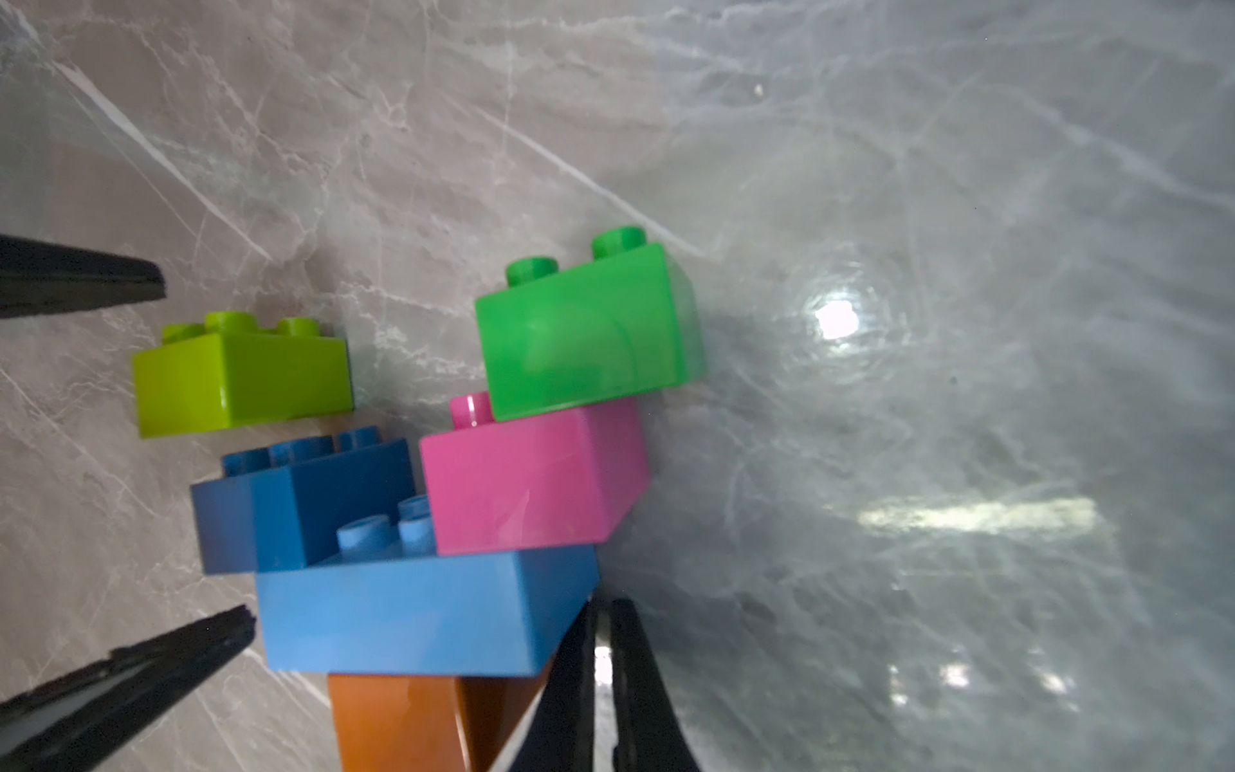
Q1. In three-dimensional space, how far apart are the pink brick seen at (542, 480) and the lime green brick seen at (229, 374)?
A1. It's about 3.1 inches.

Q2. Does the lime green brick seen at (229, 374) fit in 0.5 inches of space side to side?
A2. No

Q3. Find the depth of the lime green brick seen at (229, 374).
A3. Looks like 3.7 inches.

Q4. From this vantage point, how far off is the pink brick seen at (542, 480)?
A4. It's roughly 2.7 inches from the lens.

